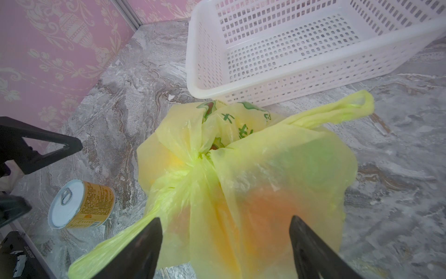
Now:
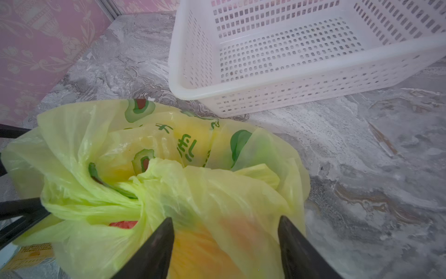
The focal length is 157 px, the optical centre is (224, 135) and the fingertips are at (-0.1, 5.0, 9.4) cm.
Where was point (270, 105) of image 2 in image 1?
[275, 99]
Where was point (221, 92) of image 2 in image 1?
[231, 90]
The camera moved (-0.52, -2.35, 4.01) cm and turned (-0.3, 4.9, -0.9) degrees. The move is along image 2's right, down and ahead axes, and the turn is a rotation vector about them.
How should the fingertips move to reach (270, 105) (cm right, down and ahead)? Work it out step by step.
In image 1: (275, 99)
Lens distortion: small
Corrected for the turn = (275, 99) rotated by (0.3, -4.9, 0.9) degrees = (261, 100)
Disparity in x = 261 - 270 = -9 px, too small to triangulate
Depth ≈ 24.1 cm
Right of the camera ≈ 7.2 cm
Down from the camera ≈ -4.3 cm
From the fingertips = (right, down, depth) - fingertips = (7.2, -4.3, 24.1) - (-0.1, 5.0, 9.4) = (7.3, -9.3, 14.7) cm
Would the fingertips close on that exact spot? no
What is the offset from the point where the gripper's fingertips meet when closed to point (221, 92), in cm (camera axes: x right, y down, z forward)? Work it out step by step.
In image 1: (231, 90)
Lens distortion: small, but non-square pixels can throw off triangulation
Depth ≈ 16.9 cm
Right of the camera ≈ -0.4 cm
Down from the camera ≈ -4.4 cm
From the fingertips = (right, down, depth) - fingertips = (-0.4, -4.4, 16.9) - (-0.1, 5.0, 9.4) = (-0.3, -9.4, 7.5) cm
Would the fingertips close on that exact spot? no
